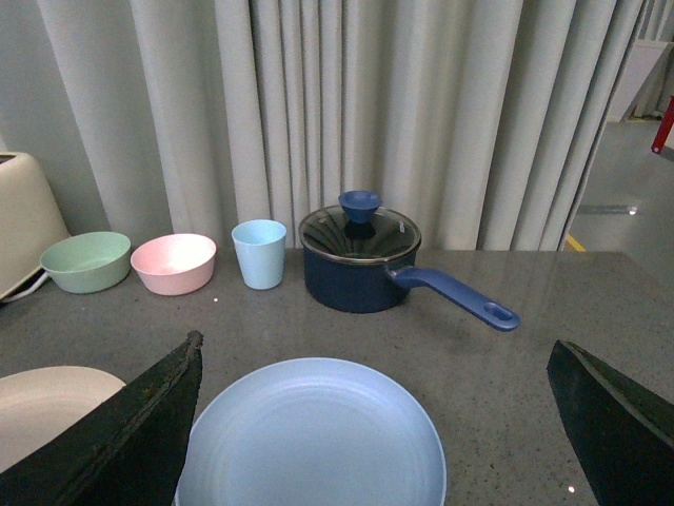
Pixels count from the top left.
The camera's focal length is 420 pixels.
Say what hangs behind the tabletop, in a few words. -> Light grey curtains
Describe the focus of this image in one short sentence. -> The image is mostly sharp, with the objects clearly in focus.
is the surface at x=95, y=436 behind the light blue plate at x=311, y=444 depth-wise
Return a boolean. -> False
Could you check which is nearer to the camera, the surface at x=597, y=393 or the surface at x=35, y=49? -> surface at x=597, y=393
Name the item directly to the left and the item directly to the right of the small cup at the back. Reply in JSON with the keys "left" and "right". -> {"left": "pink bowl", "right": "dark blue saucepan with a glass lid"}
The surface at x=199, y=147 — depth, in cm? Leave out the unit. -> 64.0
